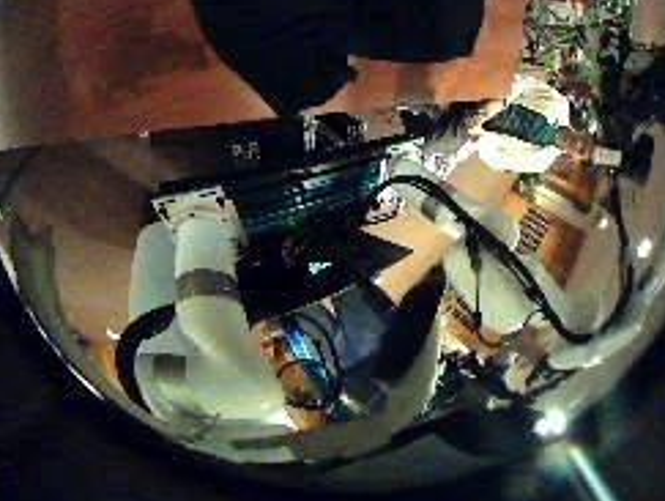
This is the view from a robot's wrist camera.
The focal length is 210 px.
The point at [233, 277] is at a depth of 326 mm.
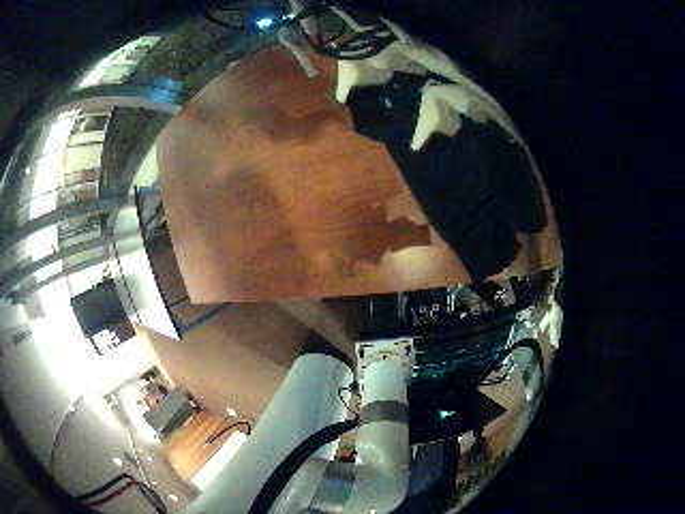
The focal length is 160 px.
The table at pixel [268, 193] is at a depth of 256 mm.
